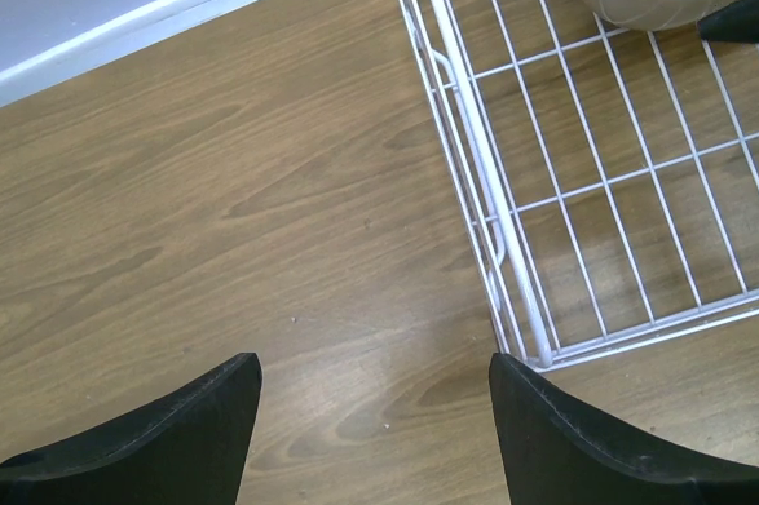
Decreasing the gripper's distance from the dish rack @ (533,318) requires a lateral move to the right.
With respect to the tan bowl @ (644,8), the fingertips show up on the left side of the frame.
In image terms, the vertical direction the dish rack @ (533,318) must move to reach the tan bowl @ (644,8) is up.
